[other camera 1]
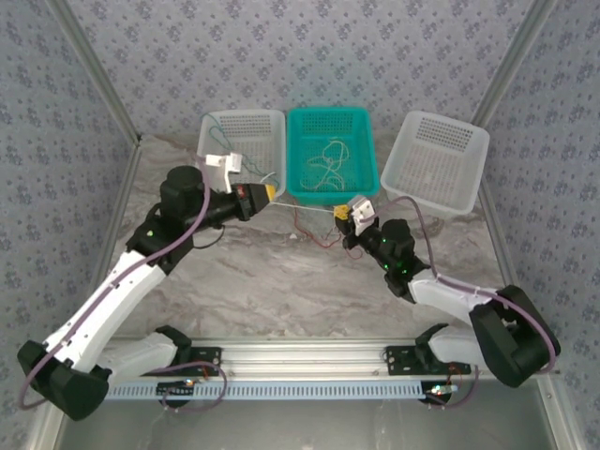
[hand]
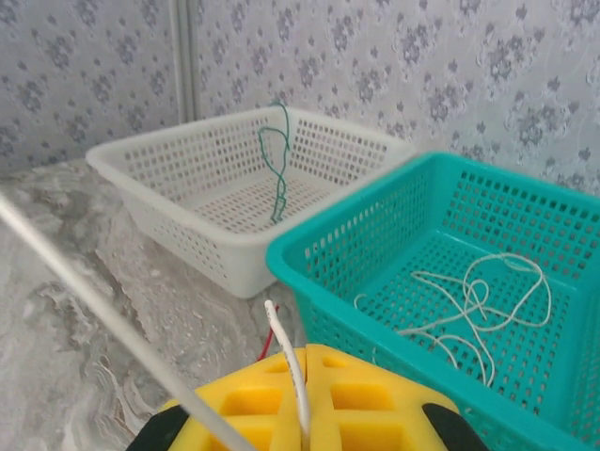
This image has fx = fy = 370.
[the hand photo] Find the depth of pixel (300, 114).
60.5 cm

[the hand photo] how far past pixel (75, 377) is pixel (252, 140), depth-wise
29.7 cm

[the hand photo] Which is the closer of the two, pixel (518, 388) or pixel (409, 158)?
Pixel (518, 388)

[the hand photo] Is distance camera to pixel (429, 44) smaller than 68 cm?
Yep

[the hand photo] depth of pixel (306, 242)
29.9 cm

